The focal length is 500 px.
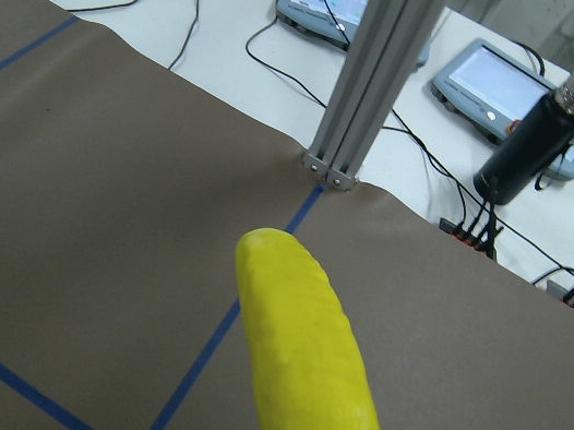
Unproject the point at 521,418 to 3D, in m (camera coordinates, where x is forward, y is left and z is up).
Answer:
(0.503, -0.236, -0.205)

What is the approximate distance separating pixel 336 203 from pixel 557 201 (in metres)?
0.475

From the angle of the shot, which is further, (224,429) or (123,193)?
(123,193)

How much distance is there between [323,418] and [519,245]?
0.736 metres

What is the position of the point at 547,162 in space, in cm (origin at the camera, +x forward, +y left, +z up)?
(74.7, -38.3, 7.8)

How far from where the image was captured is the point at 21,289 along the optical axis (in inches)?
18.01

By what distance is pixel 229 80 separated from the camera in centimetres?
84.4

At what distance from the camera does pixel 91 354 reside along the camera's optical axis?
0.440 metres

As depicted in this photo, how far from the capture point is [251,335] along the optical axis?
177mm

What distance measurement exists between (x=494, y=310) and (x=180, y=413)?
0.363 metres

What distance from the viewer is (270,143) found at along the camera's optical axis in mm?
633

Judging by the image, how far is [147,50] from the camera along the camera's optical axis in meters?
0.838

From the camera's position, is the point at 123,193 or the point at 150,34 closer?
the point at 123,193

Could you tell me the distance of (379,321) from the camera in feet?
1.732

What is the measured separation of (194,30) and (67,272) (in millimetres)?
568

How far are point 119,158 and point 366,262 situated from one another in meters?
0.301

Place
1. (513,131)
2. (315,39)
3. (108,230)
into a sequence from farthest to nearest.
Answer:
1. (315,39)
2. (513,131)
3. (108,230)

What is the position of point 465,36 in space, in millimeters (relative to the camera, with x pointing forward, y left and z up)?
(1094, -382, 382)

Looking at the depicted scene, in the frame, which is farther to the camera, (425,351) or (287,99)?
(287,99)

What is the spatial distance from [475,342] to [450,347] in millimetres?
32

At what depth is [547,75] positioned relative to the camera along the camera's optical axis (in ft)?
3.458

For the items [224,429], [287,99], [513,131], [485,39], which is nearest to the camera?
[224,429]

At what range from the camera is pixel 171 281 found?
0.498m
